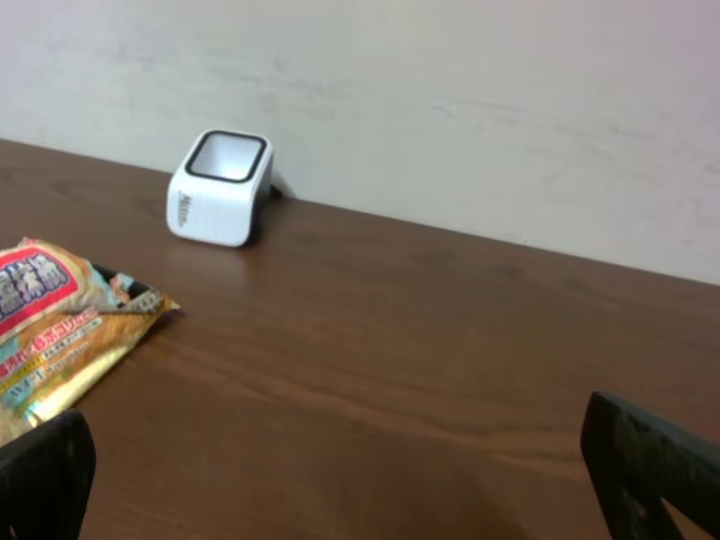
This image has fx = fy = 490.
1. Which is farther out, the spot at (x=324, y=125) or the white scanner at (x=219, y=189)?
The spot at (x=324, y=125).
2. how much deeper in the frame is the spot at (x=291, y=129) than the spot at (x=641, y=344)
~12.6 cm.
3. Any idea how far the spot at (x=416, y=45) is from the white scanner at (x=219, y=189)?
~25.9 cm.
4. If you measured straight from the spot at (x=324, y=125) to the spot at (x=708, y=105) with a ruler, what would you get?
~39.6 cm.
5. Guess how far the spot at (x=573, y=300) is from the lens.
~50.8 cm.
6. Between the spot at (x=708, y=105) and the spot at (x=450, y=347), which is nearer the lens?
The spot at (x=450, y=347).
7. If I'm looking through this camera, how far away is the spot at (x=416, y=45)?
~52.0 cm.
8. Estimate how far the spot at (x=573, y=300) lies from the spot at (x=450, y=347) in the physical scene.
~17.8 cm.
